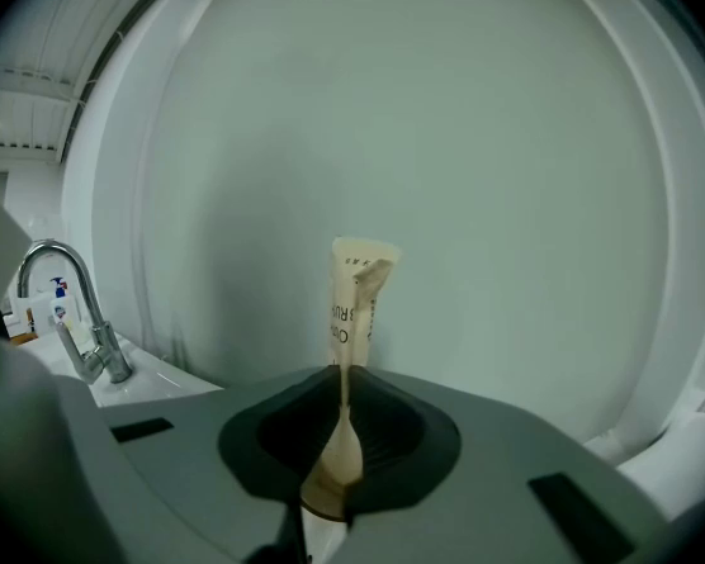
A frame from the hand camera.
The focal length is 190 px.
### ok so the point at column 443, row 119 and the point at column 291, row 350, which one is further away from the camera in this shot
The point at column 291, row 350

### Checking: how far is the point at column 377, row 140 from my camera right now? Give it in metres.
~0.239 meters

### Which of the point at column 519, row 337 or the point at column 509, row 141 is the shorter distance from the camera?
The point at column 509, row 141

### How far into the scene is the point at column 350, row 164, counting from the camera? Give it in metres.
~0.252 meters

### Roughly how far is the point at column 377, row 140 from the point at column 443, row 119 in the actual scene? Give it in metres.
~0.107 meters

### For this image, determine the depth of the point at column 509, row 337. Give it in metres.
~0.254 meters

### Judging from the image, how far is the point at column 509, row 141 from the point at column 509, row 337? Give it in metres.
~0.309 meters

